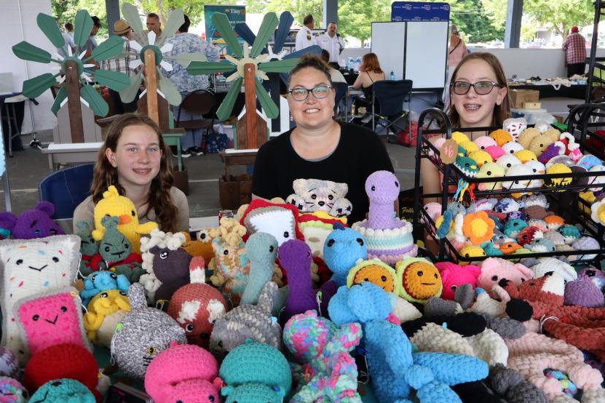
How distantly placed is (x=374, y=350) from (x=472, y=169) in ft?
1.91

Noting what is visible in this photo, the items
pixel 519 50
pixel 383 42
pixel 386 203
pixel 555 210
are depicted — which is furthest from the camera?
pixel 519 50

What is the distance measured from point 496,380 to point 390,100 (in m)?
5.56

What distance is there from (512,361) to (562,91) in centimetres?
813

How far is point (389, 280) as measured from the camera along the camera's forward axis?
937mm

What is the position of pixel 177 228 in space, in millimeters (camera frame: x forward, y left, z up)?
(1704, 414, -91)

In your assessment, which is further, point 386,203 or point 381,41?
point 381,41

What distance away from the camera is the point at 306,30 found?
300 inches

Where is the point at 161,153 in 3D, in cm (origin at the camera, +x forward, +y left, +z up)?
(177, 48, 17)

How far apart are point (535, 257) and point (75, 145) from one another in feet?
8.80

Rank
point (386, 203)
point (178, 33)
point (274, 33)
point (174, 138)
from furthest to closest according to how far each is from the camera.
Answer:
point (178, 33) → point (174, 138) → point (274, 33) → point (386, 203)

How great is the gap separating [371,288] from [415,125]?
221 inches

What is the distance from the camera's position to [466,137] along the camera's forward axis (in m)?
1.37

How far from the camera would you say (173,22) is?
2.82 m

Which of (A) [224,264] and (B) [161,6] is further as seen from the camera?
(B) [161,6]

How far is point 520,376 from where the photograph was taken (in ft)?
2.56

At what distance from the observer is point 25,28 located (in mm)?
7432

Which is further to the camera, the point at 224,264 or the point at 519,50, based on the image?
the point at 519,50

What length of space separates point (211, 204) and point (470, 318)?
3.39m

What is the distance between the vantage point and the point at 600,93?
18.7ft

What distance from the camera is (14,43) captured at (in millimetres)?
7309

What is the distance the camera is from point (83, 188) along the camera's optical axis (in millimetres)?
1957

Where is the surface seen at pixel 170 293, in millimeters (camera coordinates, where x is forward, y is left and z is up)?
(1027, 263, -184)
